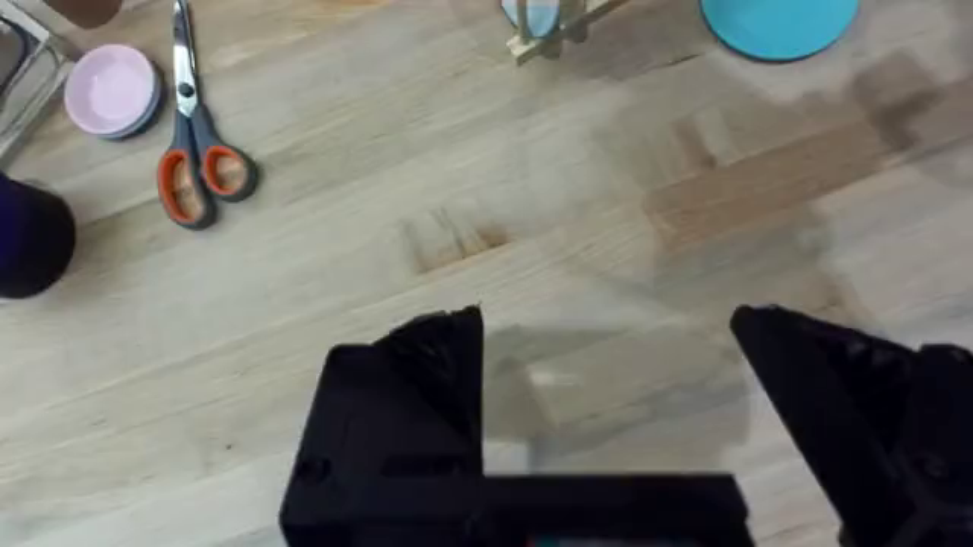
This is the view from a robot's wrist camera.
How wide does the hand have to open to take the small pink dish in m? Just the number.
0.085
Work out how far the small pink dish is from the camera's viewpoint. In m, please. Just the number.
0.466
